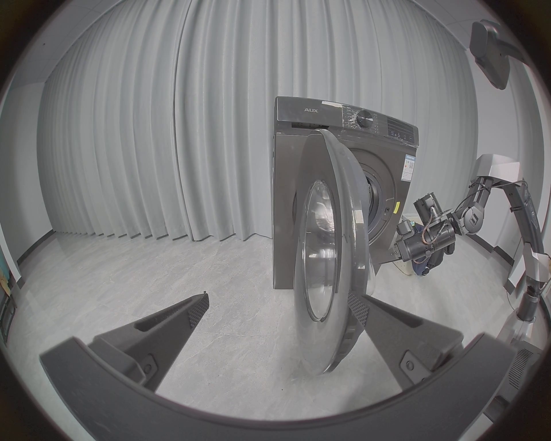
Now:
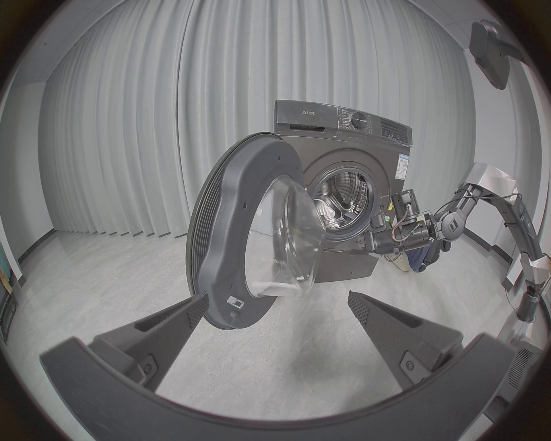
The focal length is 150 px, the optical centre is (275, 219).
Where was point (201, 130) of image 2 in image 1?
[199, 129]
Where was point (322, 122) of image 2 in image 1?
[326, 120]
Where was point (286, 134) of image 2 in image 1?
[287, 133]
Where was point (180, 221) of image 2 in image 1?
[178, 223]
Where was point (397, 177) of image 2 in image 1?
[403, 178]
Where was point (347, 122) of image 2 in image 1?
[352, 121]
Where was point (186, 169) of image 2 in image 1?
[183, 170]
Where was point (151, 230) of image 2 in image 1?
[149, 232]
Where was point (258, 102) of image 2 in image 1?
[257, 100]
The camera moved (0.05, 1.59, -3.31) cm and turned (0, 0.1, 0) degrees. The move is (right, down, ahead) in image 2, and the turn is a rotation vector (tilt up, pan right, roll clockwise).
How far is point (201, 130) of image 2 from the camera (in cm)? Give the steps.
Match in image 1: (199, 129)
Lens distortion: too large to triangulate
Depth ≈ 85.4 cm
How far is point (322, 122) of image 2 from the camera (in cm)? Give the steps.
Match in image 1: (326, 120)
Lens distortion: too large to triangulate
Depth ≈ 43.4 cm
